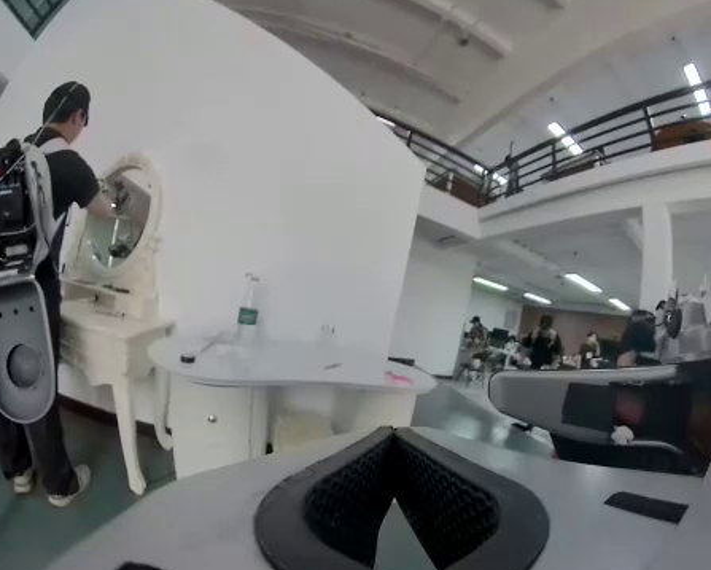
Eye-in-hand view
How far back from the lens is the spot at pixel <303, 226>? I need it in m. 1.26 m
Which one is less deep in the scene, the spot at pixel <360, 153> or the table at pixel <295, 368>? the table at pixel <295, 368>
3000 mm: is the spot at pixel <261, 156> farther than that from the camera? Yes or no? no
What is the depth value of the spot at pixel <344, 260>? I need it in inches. 52 in
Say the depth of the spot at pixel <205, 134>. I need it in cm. 112 cm
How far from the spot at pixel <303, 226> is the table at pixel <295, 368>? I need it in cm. 74 cm
